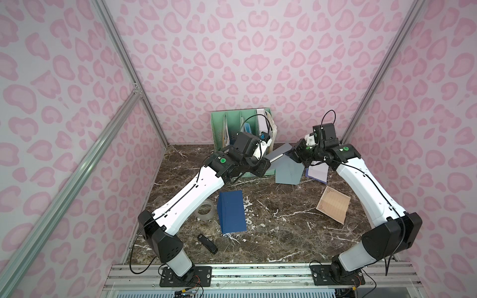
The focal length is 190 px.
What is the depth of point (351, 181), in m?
0.515
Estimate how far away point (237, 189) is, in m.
1.015
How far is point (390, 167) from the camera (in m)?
0.889
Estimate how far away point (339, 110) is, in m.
1.091
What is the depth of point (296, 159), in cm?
71.6
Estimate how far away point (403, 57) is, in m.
0.800
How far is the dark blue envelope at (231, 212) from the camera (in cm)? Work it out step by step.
Endpoints: (218, 214), (244, 210)
Physical span ≈ 12.7 cm
Span in pixels = √((244 − 218)² + (214 − 210)²) = 26 px
Distance = focal length × physical span ÷ span in pixels = 190 × 12.7 ÷ 26 = 92.8 cm
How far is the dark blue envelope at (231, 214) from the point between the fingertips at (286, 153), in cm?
40.6
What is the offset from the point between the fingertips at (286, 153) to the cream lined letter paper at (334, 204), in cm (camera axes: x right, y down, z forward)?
28.3, 25.6, 16.1
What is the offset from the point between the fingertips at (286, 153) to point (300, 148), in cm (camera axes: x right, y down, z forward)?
2.9, -1.8, -9.8
